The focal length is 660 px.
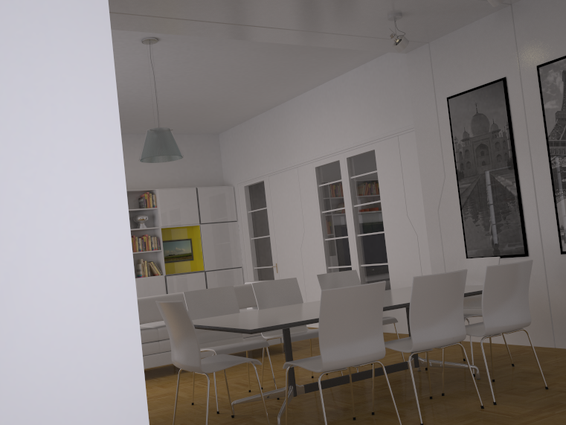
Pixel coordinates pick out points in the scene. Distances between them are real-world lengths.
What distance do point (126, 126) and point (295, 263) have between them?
3548mm

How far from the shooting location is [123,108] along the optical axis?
9.51 m

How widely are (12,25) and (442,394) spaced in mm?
4315

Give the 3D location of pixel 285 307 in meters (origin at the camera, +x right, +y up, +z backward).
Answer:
(0.02, -0.77, -5.31)

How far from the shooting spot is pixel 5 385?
1166mm

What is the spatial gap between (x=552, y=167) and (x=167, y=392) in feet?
13.5

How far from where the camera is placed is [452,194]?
7289 millimetres

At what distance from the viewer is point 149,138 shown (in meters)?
6.61

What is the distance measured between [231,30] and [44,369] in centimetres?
550

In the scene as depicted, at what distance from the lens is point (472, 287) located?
5.37 metres

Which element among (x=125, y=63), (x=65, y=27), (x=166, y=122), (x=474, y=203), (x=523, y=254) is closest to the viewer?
(x=65, y=27)

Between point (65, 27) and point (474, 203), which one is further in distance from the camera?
point (474, 203)

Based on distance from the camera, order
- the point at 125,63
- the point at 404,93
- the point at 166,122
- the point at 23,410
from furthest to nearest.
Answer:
the point at 166,122 > the point at 404,93 > the point at 125,63 > the point at 23,410

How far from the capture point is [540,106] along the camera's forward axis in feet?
20.7

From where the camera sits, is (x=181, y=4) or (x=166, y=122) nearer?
(x=181, y=4)

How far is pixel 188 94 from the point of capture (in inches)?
360

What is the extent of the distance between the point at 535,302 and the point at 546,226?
75cm

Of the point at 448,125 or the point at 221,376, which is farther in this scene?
the point at 448,125

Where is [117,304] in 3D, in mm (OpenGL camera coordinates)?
(-328, -181, -1290)

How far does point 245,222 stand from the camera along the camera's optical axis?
11.6 metres

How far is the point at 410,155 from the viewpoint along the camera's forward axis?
805 cm

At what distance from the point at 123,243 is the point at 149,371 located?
6.44m

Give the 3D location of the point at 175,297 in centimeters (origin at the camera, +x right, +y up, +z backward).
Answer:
(-116, -91, -703)
